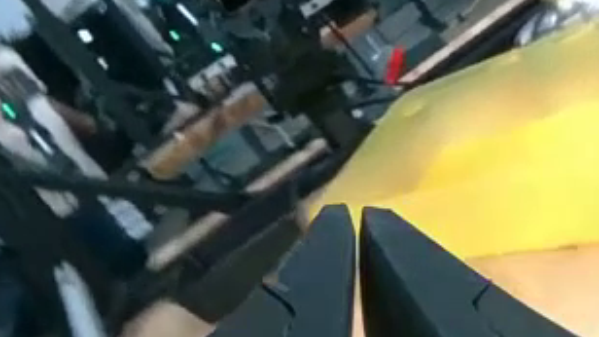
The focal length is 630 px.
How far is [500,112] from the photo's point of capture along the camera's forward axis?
57.9 centimetres

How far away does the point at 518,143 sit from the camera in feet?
1.789

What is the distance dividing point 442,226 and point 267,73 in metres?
0.217

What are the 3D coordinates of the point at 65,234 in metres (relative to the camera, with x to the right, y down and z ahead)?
(-0.284, 0.079, 0.776)

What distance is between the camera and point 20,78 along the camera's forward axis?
7.633 feet

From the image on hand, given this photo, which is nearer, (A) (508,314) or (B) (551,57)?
(A) (508,314)

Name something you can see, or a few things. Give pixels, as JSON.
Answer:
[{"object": "yellow bin", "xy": [541, 154]}]

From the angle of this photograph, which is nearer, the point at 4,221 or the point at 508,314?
the point at 508,314

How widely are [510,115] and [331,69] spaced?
228 mm

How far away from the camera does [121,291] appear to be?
0.811 m

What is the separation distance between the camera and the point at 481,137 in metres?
0.603

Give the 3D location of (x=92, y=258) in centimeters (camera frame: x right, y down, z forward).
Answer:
(-25.5, 11.0, 79.2)

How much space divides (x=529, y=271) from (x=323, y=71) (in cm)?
38.9

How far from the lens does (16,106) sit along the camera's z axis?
2174 mm

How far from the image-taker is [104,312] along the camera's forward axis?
79.9 cm

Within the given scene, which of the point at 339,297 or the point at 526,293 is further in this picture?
the point at 526,293

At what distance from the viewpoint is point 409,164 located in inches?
24.33

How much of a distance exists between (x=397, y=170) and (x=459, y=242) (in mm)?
165
